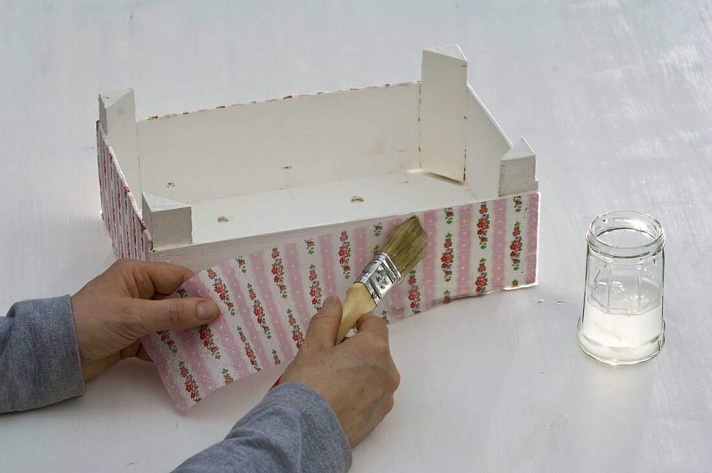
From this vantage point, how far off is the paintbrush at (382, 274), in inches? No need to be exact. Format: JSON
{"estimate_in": 52}

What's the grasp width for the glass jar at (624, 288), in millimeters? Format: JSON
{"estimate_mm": 58}

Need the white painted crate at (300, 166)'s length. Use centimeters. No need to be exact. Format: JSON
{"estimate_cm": 37}

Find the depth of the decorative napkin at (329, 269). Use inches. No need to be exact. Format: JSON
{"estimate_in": 53}

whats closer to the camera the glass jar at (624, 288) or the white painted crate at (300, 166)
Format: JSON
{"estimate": "glass jar"}

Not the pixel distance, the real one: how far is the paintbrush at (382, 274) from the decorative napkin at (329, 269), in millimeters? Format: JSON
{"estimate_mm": 42}

